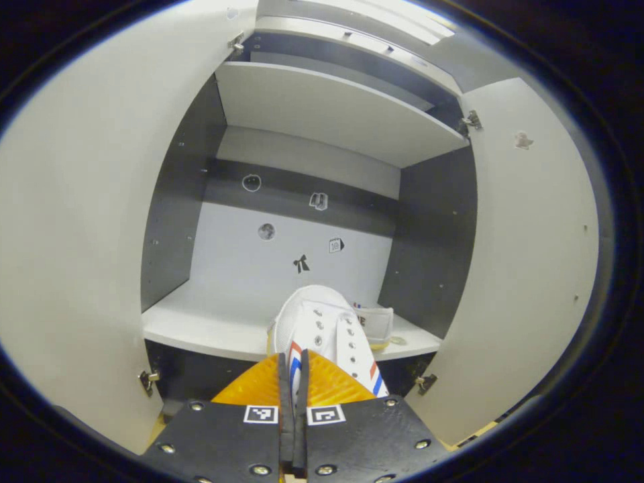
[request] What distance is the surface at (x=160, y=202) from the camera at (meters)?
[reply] 0.215 meters
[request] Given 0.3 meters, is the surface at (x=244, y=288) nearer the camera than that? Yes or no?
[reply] no
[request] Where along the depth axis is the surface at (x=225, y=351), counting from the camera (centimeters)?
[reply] 20.2 centimeters
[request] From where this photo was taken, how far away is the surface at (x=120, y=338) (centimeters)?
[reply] 11.9 centimeters
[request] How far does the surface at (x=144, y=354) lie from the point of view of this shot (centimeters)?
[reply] 16.4 centimeters
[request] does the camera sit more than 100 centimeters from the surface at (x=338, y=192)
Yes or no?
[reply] no
